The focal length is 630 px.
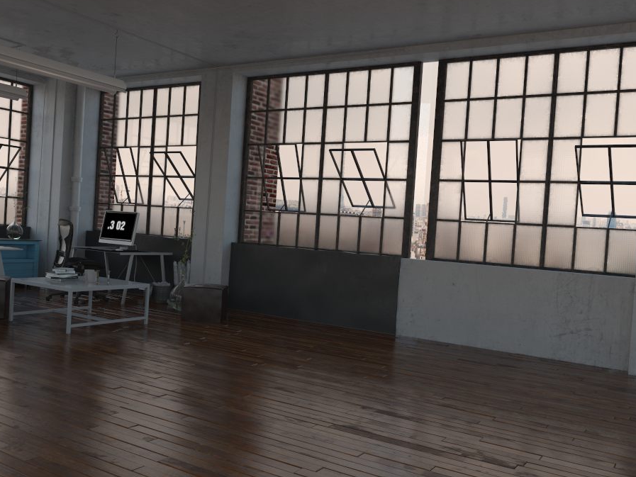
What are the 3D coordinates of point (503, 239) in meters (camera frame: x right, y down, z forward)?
(1.99, 0.01, 6.72)

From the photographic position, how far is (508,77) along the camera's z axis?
265 inches

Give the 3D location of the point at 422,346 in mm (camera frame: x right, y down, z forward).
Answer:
(1098, 1135, 6539)

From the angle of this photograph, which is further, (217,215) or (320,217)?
(217,215)

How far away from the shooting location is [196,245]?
28.5ft

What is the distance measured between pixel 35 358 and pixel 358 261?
12.3 ft

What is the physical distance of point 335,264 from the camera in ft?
25.2

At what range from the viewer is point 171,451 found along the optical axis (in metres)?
3.15

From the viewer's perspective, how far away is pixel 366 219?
7.63 metres

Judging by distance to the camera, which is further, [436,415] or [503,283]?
[503,283]

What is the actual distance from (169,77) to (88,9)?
2.51 meters

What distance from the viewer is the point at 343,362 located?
5536mm

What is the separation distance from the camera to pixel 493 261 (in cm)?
677

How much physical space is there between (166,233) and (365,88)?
12.5 ft

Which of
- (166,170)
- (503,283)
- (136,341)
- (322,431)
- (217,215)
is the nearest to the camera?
(322,431)

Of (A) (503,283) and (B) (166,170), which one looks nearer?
(A) (503,283)

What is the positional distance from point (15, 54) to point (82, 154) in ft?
13.5

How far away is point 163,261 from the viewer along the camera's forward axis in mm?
8950

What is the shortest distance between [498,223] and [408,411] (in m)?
3.23

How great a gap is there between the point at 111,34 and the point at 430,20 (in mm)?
3717

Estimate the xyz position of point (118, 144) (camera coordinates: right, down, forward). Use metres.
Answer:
(-3.16, -1.50, 10.07)

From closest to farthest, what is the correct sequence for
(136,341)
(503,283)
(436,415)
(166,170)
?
(436,415), (136,341), (503,283), (166,170)

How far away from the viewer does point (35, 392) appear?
4.07m
